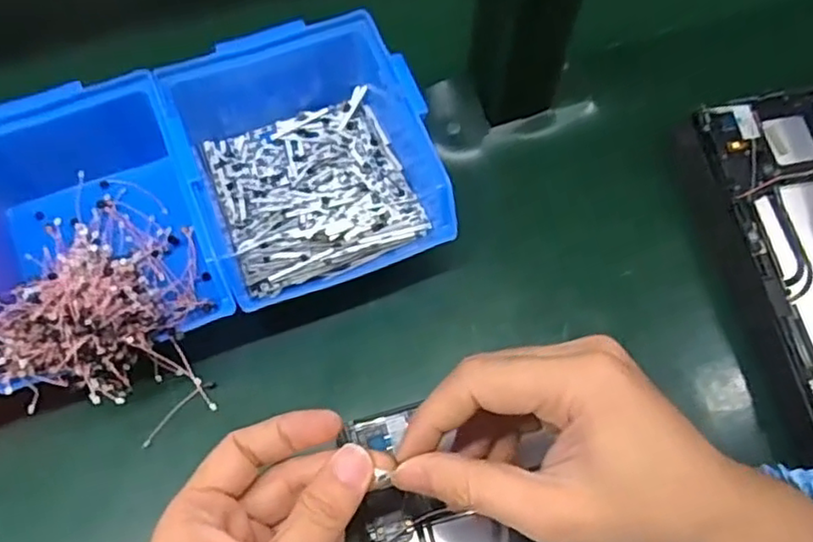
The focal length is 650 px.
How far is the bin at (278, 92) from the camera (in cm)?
36.3
